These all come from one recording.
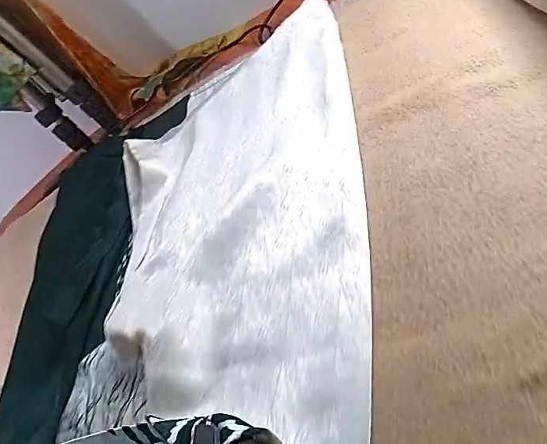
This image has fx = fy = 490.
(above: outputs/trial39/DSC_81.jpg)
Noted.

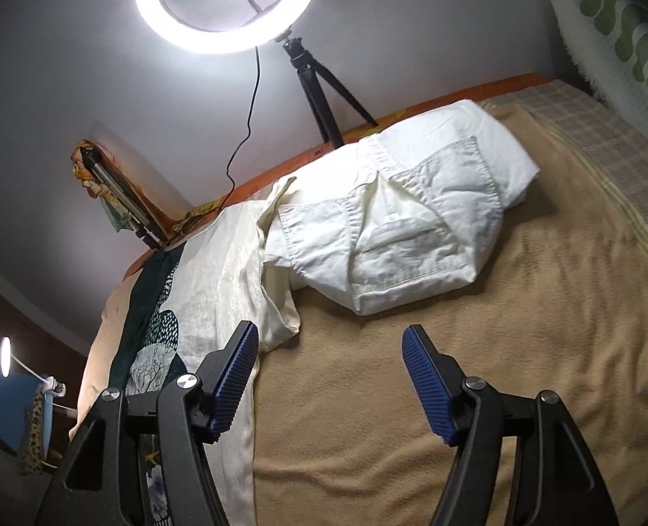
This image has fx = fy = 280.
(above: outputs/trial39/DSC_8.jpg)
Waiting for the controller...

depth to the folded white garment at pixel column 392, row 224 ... 9 inches
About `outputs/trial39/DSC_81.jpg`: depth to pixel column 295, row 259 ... 9 inches
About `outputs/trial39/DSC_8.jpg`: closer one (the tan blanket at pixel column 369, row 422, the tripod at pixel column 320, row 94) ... The tan blanket
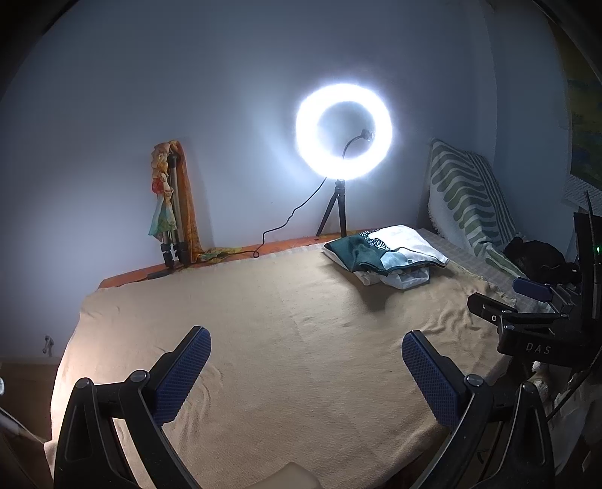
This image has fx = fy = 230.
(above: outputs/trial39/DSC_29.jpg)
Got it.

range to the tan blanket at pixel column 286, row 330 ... 15 inches
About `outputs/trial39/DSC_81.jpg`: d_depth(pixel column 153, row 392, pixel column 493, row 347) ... 3 inches
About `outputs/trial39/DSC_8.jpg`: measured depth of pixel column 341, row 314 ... 9 inches
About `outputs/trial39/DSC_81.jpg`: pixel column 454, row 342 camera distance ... 6 inches
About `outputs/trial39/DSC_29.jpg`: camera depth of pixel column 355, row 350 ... 14 inches
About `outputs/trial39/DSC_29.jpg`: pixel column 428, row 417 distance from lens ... 9 inches
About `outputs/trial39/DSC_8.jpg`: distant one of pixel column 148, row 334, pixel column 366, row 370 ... Pixel column 148, row 334
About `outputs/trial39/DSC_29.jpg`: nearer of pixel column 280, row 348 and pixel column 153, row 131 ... Pixel column 280, row 348
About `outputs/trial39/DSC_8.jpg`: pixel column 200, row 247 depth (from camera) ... 18 inches
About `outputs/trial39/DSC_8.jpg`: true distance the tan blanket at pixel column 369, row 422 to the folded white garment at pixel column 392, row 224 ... 6 inches
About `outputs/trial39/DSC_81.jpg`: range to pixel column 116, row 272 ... 12 inches
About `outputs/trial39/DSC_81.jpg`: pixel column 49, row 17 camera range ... 17 inches
